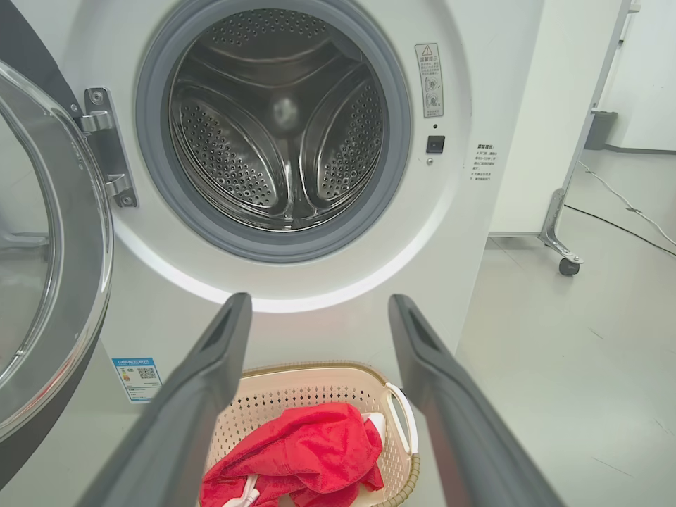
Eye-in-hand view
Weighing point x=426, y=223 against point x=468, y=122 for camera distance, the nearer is point x=468, y=122.
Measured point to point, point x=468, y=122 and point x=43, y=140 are 417 millimetres apart.
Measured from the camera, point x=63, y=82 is 326 millimetres away.
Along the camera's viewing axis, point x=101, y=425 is 565 millimetres out.
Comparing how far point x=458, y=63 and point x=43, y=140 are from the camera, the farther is point x=458, y=63.
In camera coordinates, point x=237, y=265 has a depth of 489 millimetres.
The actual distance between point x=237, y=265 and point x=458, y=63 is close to 371 millimetres.
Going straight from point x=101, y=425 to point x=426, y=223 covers 639 millimetres.
